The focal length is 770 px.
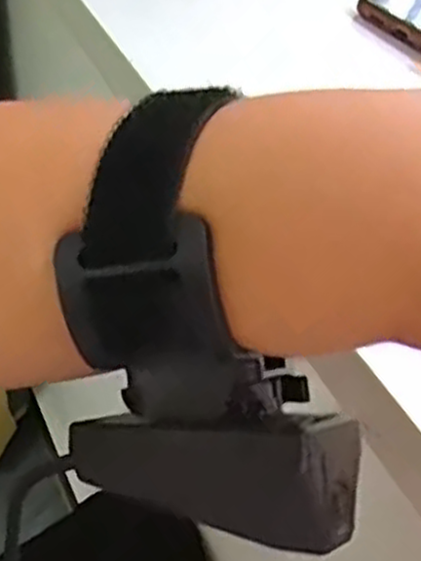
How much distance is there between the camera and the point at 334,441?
0.183 m

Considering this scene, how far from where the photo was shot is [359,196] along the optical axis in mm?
150

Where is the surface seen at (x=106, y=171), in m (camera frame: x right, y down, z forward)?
(-0.023, -0.024, 0.167)

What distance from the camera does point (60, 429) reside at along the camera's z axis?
1.112m

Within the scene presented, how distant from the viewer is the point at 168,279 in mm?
161

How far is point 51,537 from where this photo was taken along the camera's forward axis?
595mm

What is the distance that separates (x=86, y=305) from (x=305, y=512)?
0.068 m

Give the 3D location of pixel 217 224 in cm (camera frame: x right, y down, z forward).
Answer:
(0.1, -1.1, 15.7)

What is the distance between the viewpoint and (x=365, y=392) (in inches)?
10.32

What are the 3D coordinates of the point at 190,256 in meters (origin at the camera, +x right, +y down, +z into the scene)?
(-0.004, -0.005, 0.159)

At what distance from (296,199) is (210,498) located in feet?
0.260

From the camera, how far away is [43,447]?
43.22 inches

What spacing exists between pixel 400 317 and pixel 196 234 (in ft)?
0.139

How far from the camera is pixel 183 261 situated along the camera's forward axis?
15.9 cm

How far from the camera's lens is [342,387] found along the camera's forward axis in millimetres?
269
